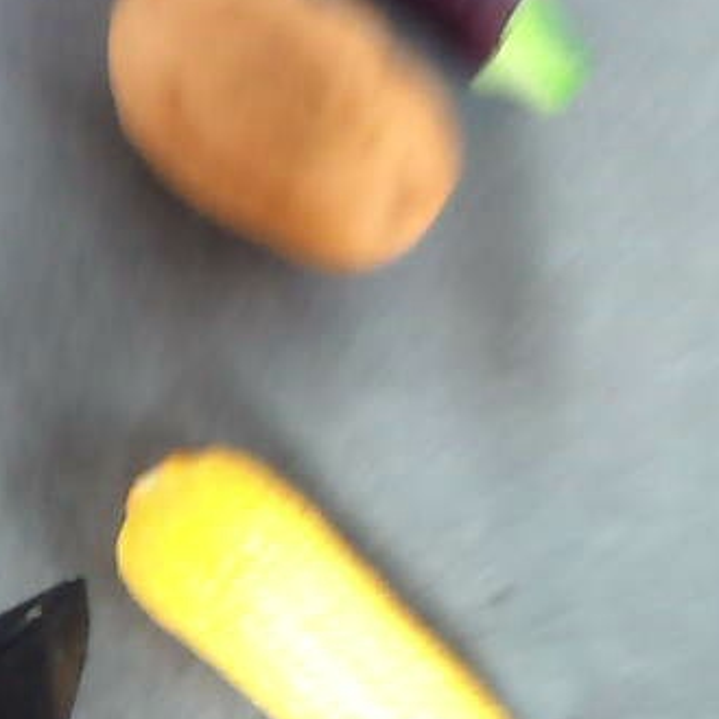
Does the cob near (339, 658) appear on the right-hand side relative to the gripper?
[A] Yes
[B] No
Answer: B
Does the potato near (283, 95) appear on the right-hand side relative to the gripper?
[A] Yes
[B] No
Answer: B
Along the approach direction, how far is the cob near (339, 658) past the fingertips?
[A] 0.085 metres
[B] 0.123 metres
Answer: A
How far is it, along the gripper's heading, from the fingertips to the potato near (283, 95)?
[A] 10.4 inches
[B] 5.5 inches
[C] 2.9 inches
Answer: B
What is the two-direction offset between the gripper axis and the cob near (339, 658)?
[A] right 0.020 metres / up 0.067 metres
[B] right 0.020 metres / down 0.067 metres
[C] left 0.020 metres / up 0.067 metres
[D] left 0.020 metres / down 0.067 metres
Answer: D
